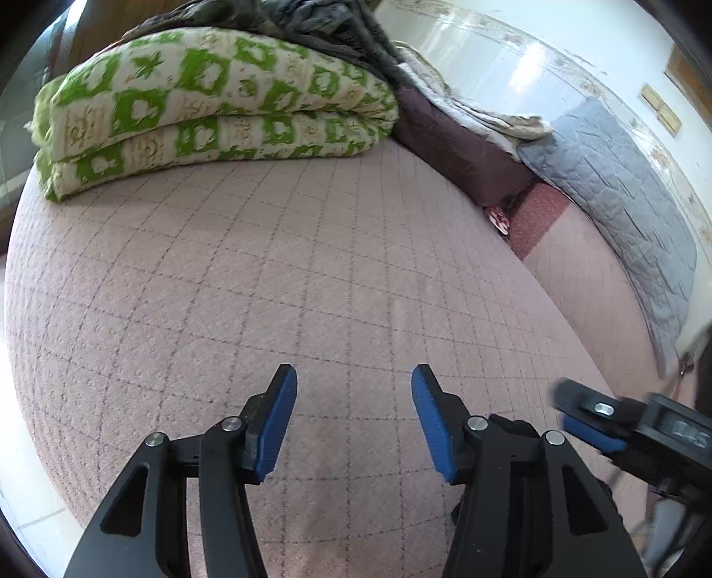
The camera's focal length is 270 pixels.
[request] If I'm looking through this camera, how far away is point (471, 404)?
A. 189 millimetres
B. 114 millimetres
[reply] A
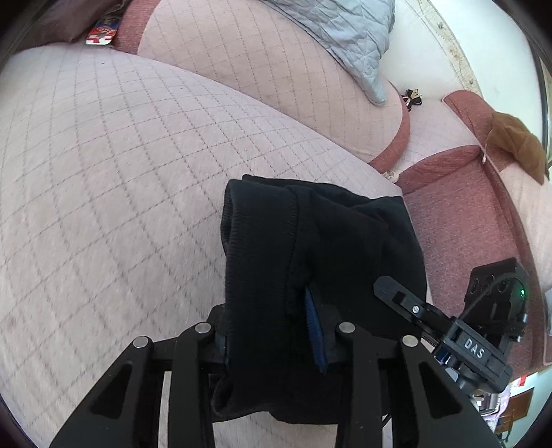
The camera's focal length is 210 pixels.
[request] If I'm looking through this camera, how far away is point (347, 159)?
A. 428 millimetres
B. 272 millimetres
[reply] A
